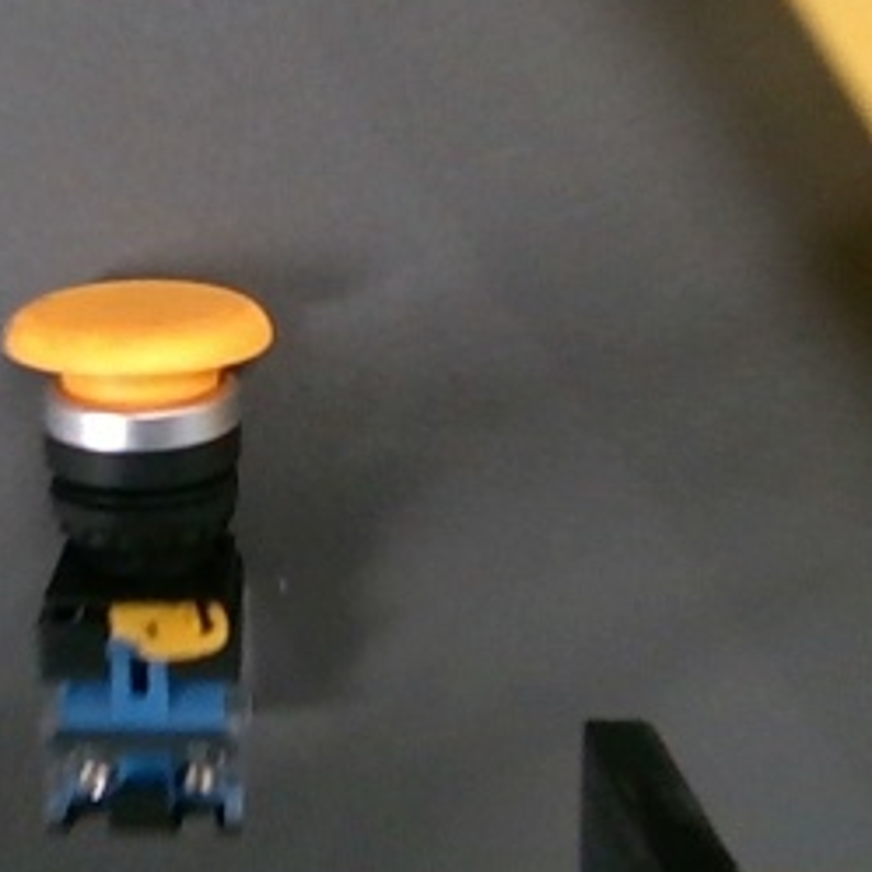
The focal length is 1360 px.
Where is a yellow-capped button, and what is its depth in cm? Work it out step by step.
Location: (124, 341)
Endpoints: (5, 344), (267, 344)
Size in the image = 267 - 5 = 262 px
Physical size ≈ 3.8 cm
Depth = focal length × physical size / size in the image = 1360 × 3.8 / 262 = 19.7 cm
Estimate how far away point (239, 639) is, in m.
0.198
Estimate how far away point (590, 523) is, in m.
0.223
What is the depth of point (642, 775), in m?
0.134
